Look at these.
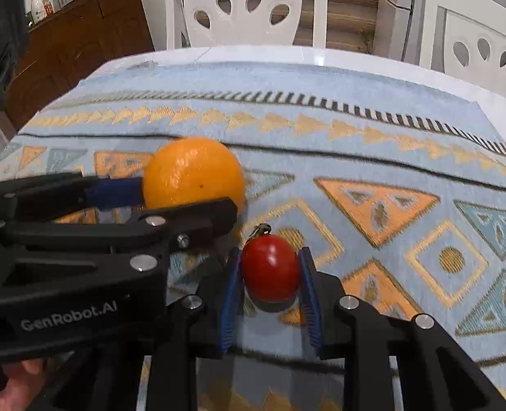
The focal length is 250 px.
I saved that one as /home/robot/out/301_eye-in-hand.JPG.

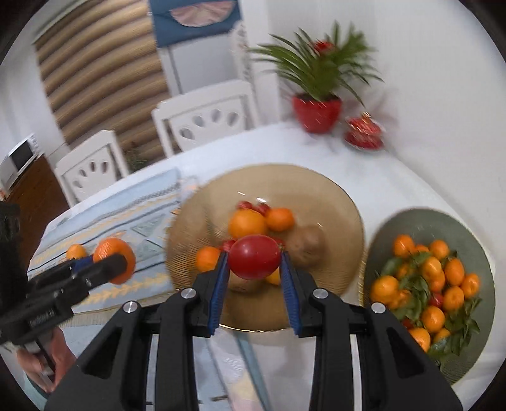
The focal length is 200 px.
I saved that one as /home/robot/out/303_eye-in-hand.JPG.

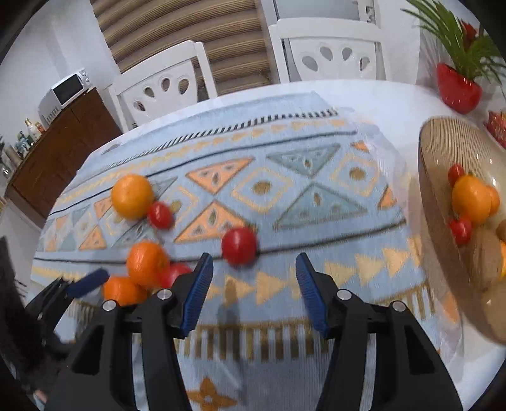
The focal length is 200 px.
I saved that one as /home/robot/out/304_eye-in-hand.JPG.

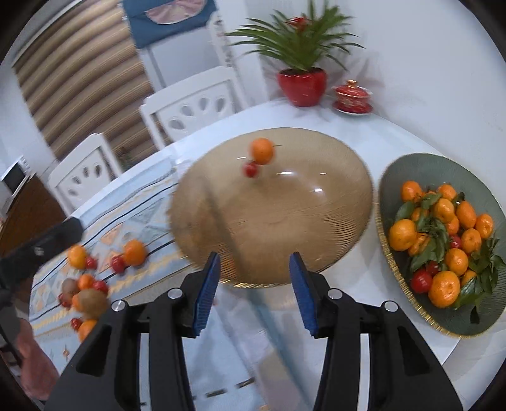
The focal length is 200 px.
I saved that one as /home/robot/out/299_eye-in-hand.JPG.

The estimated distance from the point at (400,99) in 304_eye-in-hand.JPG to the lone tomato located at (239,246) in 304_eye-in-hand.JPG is 45.4 centimetres.
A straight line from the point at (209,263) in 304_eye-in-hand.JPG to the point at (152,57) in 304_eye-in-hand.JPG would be 63.2 centimetres long.
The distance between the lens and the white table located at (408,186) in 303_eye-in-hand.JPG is 35.0 centimetres.
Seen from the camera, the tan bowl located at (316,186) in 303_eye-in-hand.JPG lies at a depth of 30.7 centimetres.
